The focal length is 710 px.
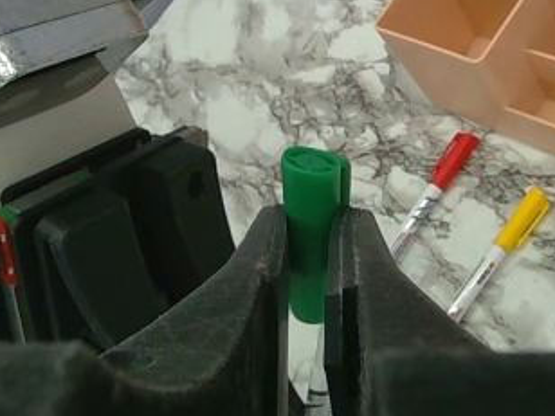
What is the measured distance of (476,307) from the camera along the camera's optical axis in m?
0.401

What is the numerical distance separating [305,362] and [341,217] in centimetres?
3.3

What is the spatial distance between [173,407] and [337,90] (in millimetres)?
507

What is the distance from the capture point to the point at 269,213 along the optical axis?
0.138 metres

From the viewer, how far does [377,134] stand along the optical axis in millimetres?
498

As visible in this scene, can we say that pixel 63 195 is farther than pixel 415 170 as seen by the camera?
No

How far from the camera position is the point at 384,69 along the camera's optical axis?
1.711 ft

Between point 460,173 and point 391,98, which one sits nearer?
point 460,173

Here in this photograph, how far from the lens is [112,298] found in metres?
0.190

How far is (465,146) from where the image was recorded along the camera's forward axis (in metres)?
0.439

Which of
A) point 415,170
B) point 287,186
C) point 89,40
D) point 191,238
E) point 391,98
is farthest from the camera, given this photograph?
point 391,98

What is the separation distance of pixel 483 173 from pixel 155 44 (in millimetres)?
400

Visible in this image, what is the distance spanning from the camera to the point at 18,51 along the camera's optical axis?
152 millimetres

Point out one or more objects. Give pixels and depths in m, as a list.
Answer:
- green cap (312, 184): 0.135 m
- red-capped pen (433, 188): 0.441 m
- yellow-capped pen (500, 242): 0.399 m

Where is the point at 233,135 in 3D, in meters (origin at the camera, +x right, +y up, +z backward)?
(-0.035, 0.059, -0.584)

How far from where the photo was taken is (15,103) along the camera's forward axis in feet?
0.558

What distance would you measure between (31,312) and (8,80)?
0.222 feet

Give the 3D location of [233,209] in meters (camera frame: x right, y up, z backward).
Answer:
(-0.032, -0.001, -0.546)
